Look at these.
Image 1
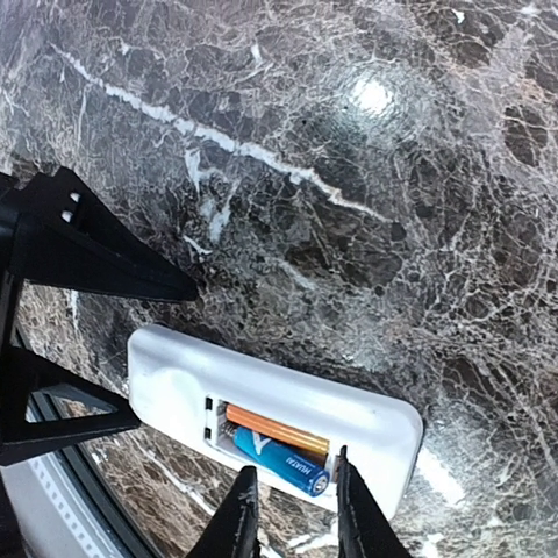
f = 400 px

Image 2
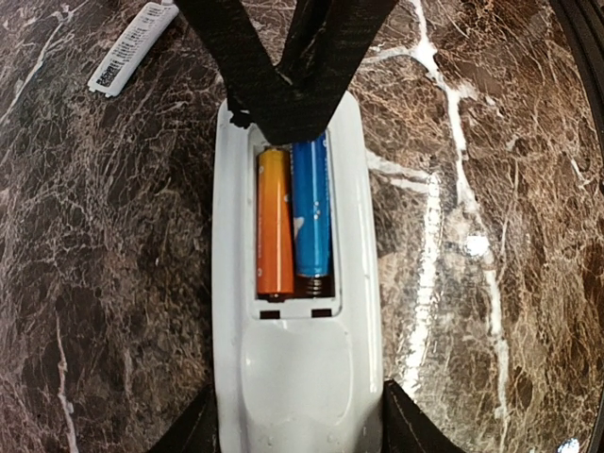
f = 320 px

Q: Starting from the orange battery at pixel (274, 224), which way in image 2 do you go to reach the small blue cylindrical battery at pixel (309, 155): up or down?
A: up
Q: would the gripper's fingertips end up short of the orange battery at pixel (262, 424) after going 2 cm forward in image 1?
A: yes
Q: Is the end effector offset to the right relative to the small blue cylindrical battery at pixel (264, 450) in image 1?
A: yes
